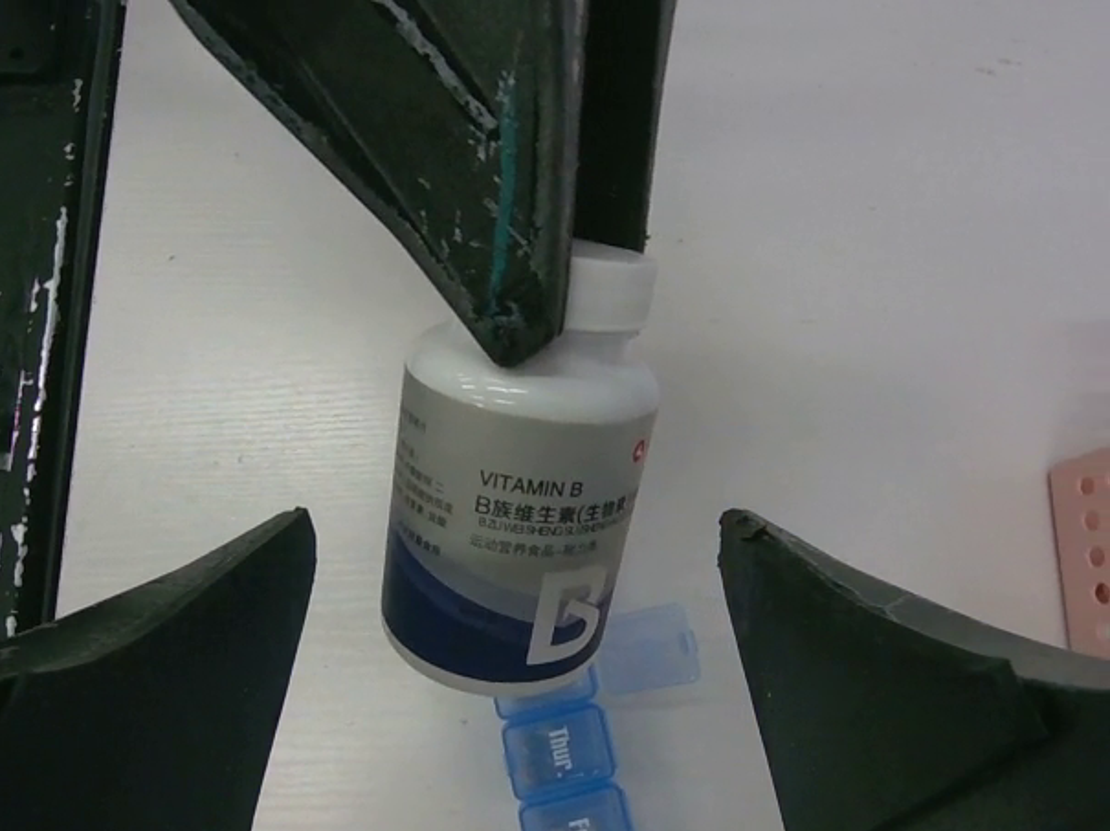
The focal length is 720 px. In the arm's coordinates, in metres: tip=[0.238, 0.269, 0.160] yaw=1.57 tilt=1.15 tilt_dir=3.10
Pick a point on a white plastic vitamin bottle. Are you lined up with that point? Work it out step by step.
White plastic vitamin bottle: pixel (518, 468)
Spot straight below the gripper: (515, 523)
Offset right in the image ~ -0.002 m
Offset up in the image ~ 0.005 m
Image right, in the arm's axes = (cos(yaw), sin(yaw)) = (cos(1.57), sin(1.57)) = (0.001, 1.000)
Image up, in the arm's axes = (-sin(yaw), cos(yaw)) = (-1.000, 0.001)
Move = offset right * image right + offset up * image up = -0.002 * (0.001, 1.000) + 0.005 * (-1.000, 0.001) = (-0.005, -0.002) m
New position = tip + move = (0.238, 0.269) + (-0.005, -0.002) = (0.233, 0.267) m
Distance to move = sqrt((-0.005)**2 + (-0.002)**2) = 0.005 m
Lined up (within 0.02 m)? 0.005 < 0.02, so yes
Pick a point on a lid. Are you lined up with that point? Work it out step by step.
Lid: pixel (611, 279)
Spot straight below the gripper: (515, 523)
Offset right in the image ~ 0.012 m
Offset up in the image ~ 0.034 m
Image right, in the arm's axes = (cos(yaw), sin(yaw)) = (cos(1.57), sin(1.57)) = (0.001, 1.000)
Image up, in the arm's axes = (-sin(yaw), cos(yaw)) = (-1.000, 0.001)
Move = offset right * image right + offset up * image up = 0.012 * (0.001, 1.000) + 0.034 * (-1.000, 0.001) = (-0.034, 0.012) m
New position = tip + move = (0.238, 0.269) + (-0.034, 0.012) = (0.204, 0.281) m
Distance to move = sqrt((-0.034)**2 + 0.012**2) = 0.036 m
Lined up (within 0.02 m)? 0.036 >= 0.02, so no
